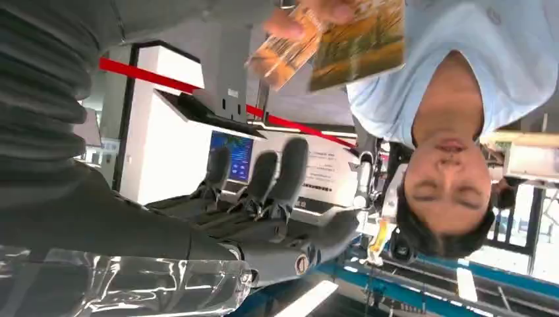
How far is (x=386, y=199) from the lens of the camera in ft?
5.845

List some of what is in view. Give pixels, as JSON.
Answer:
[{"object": "card", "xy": [356, 43]}]
